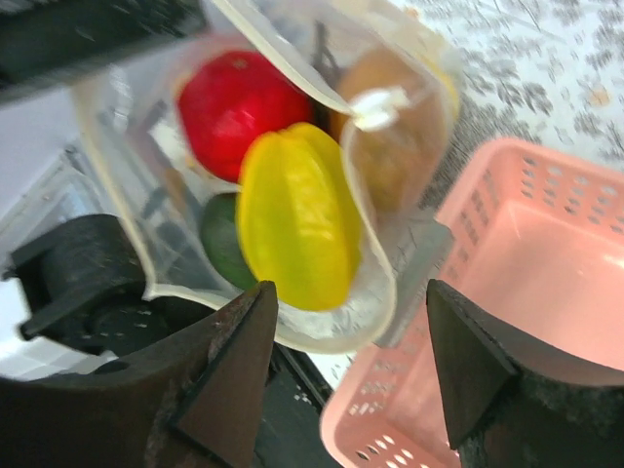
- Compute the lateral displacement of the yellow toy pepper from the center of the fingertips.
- Relative to the jaws, the side-to-side position of the yellow toy pepper is 2.3 cm left.
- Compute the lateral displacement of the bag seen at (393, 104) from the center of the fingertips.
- Relative to the jaws, the side-to-side position of the bag is 1.6 cm right.
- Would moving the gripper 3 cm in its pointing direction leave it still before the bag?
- Yes.
